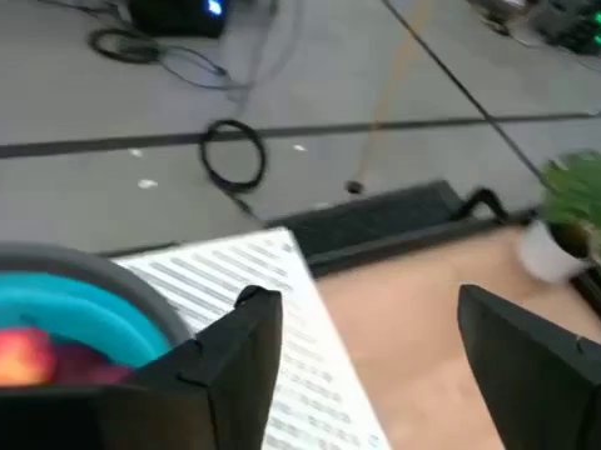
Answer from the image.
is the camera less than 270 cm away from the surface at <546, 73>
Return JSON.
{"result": false}
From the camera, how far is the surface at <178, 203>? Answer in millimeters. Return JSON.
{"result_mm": 1599}
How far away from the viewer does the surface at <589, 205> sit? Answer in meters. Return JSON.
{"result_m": 0.472}
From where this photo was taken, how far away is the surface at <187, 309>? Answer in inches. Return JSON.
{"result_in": 12.2}
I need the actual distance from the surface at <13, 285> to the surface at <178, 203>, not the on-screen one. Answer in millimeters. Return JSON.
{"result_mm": 1406}
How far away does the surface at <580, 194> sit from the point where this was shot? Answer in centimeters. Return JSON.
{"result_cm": 48.3}
